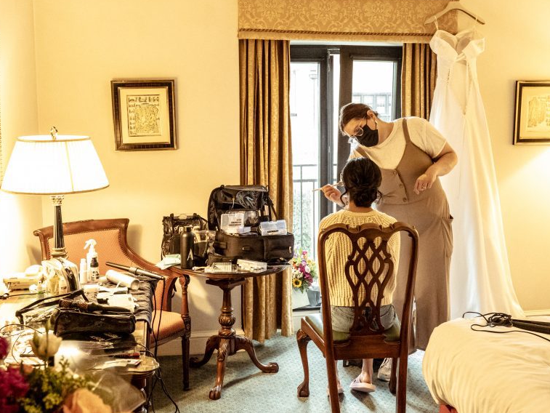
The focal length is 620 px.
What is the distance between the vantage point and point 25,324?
1980mm

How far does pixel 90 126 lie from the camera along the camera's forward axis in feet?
12.5

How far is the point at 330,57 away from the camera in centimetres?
430

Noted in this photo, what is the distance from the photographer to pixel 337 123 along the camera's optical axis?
4376 mm

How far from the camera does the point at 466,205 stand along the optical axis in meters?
4.03

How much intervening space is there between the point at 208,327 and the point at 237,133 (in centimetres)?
127

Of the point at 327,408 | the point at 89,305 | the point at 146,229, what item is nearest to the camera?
the point at 89,305

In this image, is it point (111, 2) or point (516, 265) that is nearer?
point (111, 2)

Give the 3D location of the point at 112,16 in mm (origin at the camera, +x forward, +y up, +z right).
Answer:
(3747, 1155, -990)

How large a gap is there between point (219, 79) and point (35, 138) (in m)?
1.47

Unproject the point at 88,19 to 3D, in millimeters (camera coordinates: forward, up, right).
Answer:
(3726, 1128, -1130)

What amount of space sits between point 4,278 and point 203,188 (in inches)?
65.8

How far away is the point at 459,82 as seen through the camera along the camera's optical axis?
4.01 m

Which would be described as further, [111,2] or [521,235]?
[521,235]

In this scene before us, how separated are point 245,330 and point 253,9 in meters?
2.05

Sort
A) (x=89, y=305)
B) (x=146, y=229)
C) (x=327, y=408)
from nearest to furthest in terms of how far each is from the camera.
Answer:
(x=89, y=305)
(x=327, y=408)
(x=146, y=229)

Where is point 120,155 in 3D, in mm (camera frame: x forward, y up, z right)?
(3864, 320, -966)

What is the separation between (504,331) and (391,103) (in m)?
2.35

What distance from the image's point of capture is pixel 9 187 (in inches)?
94.2

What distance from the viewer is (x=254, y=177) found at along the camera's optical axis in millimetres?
4066

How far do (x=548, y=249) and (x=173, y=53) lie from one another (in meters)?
2.96

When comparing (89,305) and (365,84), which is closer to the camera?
(89,305)

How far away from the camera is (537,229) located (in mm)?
4468
